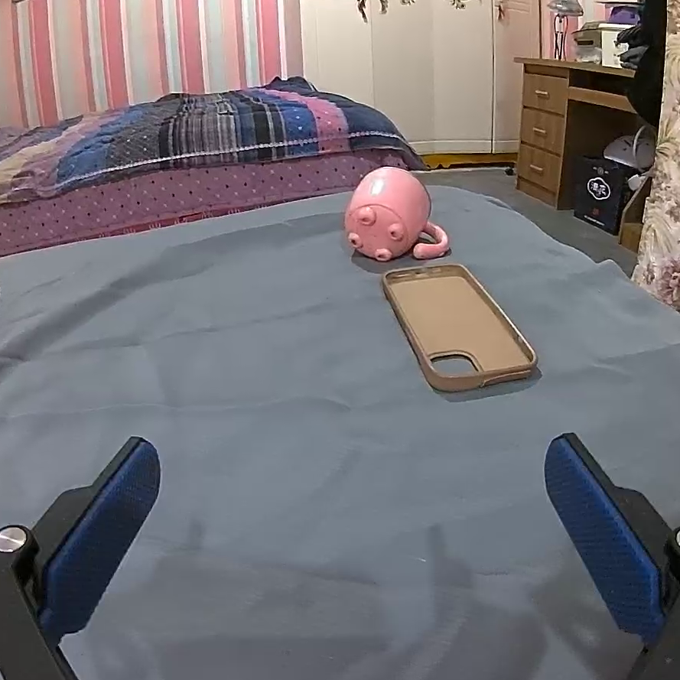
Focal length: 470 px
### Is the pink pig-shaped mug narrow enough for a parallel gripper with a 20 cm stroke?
yes

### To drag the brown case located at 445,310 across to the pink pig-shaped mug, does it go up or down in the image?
up

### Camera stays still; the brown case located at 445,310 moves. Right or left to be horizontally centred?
left

